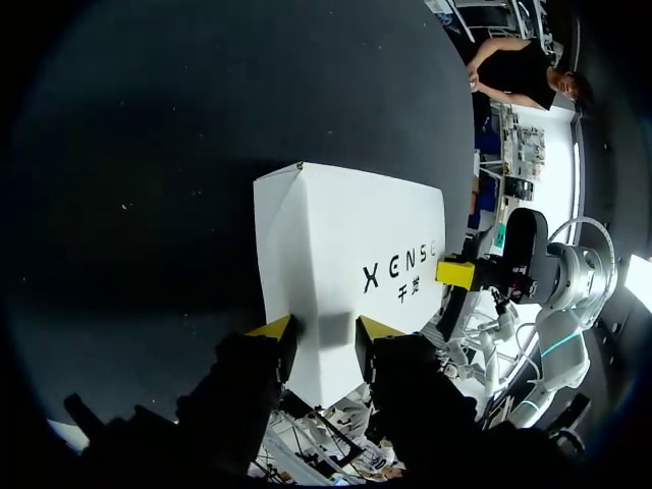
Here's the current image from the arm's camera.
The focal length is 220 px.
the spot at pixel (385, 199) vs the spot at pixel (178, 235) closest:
The spot at pixel (178, 235).
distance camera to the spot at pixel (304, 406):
30.0 inches.
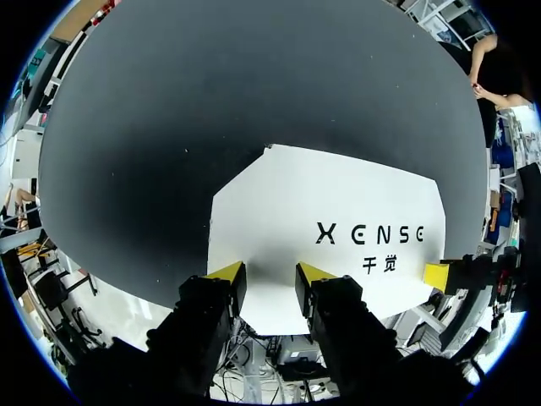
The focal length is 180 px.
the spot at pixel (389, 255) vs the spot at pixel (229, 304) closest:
The spot at pixel (229, 304).
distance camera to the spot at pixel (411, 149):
6.9 inches.
